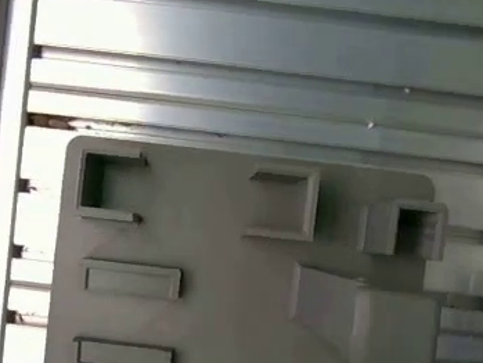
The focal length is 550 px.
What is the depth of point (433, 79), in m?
0.32
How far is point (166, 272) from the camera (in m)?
0.31
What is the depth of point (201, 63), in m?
0.32
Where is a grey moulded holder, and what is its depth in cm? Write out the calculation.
Location: (407, 226)
Opposite edges: (362, 223), (444, 232)
Span in the image = √((444 − 362)² + (232 − 223)²) = 82 px
Physical span ≈ 4.6 cm
Distance = focal length × physical span ÷ span in the image = 550 × 4.6 ÷ 82 = 30.9 cm
